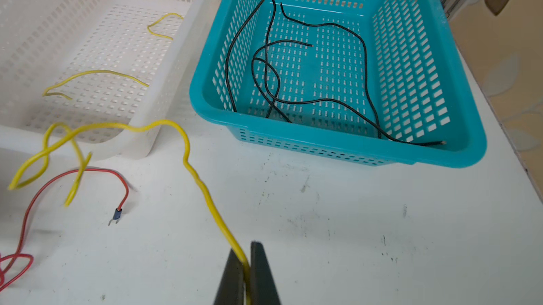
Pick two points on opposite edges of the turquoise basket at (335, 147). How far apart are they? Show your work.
Physical size ~ 26.1 cm
Edge pixels: (211, 28), (462, 65)
Size in pixels = sqrt((462 - 211)**2 + (65 - 28)**2) = 254 px
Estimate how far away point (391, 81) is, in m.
0.314
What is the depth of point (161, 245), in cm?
24.6
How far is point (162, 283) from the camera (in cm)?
23.0
